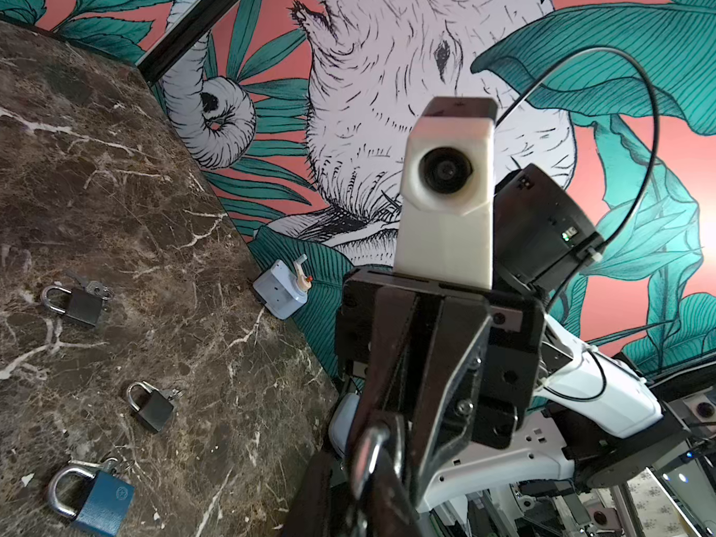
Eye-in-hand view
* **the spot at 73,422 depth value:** 30 centimeters
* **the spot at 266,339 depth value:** 60 centimeters
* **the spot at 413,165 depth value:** 14 centimeters
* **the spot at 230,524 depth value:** 38 centimeters
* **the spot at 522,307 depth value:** 18 centimeters
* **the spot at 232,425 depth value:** 45 centimeters
